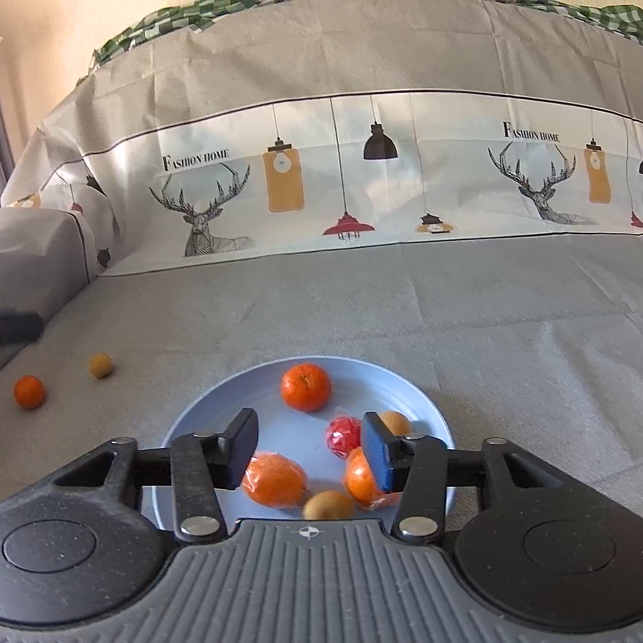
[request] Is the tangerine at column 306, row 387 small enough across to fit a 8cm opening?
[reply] Yep
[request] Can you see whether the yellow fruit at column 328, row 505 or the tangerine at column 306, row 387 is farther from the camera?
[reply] The tangerine
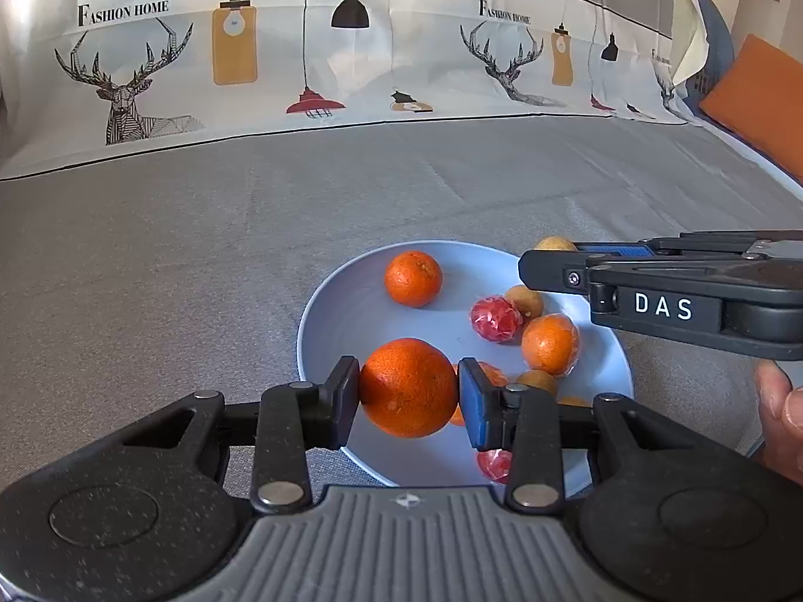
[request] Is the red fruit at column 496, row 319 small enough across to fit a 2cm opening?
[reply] Nope
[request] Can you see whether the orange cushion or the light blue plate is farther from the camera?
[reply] The orange cushion
